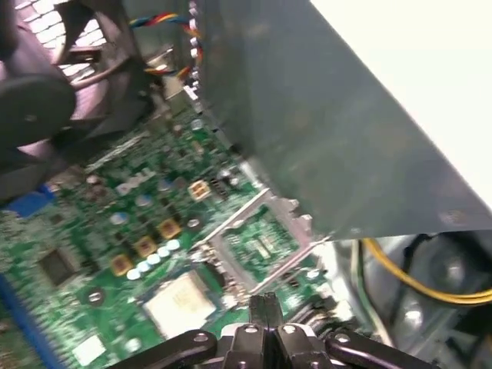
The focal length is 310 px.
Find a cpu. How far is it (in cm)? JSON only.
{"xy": [181, 302], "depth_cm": 19.0}
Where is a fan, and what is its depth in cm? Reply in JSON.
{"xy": [46, 92], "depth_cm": 10.8}
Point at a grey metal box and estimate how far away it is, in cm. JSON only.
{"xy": [346, 115], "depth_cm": 10.3}
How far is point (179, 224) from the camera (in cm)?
20.4
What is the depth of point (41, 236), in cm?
19.2
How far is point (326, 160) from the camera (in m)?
0.132
